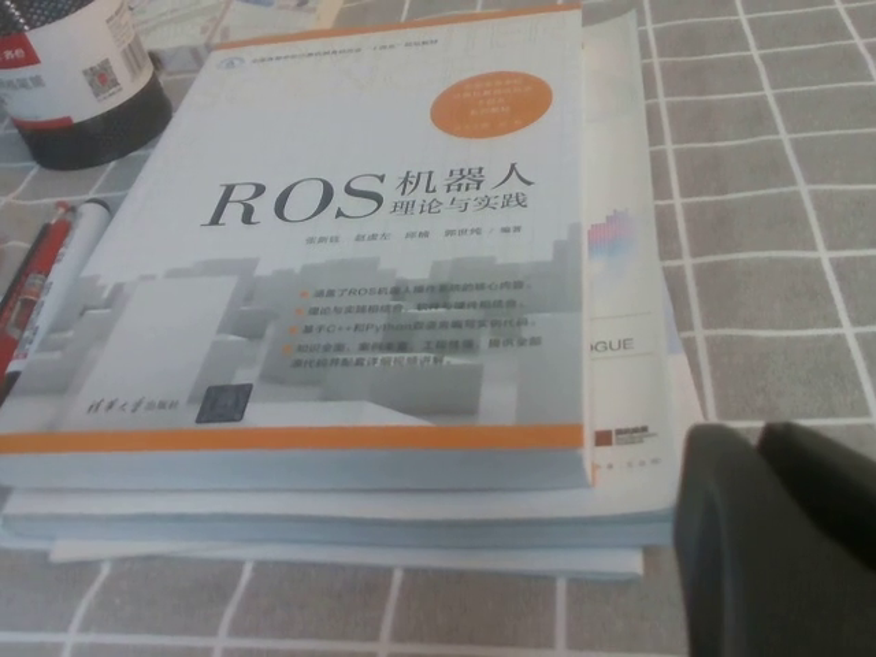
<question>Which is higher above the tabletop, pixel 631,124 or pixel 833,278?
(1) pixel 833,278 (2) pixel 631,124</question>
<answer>(2)</answer>
